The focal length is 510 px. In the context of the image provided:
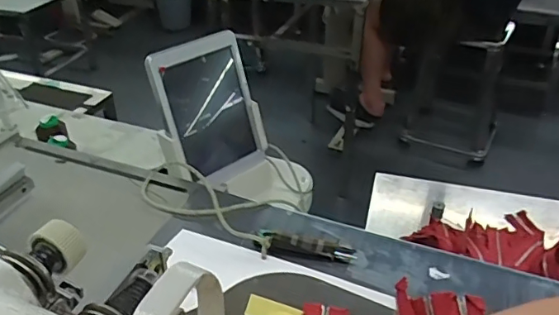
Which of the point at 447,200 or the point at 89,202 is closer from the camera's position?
the point at 89,202

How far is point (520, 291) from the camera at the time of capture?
49.1 centimetres

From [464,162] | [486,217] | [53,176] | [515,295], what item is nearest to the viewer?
[515,295]

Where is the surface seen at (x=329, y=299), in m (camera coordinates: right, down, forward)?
(0.046, 0.130, 0.475)

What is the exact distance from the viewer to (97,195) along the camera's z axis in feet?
2.071

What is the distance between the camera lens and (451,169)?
7.197ft

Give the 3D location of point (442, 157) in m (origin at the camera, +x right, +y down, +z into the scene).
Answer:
(0.684, -0.001, 2.188)

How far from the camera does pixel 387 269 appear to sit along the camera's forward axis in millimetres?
514

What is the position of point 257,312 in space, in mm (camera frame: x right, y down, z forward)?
(-20, 139, 461)

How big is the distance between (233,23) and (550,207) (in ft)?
5.159

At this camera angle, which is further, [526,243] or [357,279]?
[526,243]

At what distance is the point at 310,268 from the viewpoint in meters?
0.509

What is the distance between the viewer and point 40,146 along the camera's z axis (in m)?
0.720

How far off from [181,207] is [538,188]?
81.38 inches

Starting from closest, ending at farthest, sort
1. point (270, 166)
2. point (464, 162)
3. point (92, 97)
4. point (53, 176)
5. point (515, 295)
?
point (515, 295) → point (53, 176) → point (270, 166) → point (92, 97) → point (464, 162)

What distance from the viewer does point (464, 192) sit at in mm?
1041

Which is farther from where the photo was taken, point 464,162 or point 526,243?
point 464,162

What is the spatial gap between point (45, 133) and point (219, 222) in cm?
44.2

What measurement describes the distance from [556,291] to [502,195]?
559 millimetres

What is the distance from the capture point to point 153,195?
0.621m

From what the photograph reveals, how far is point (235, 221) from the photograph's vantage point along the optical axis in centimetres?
54.7

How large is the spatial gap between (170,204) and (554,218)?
0.781 metres

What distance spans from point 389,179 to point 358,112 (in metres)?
1.426
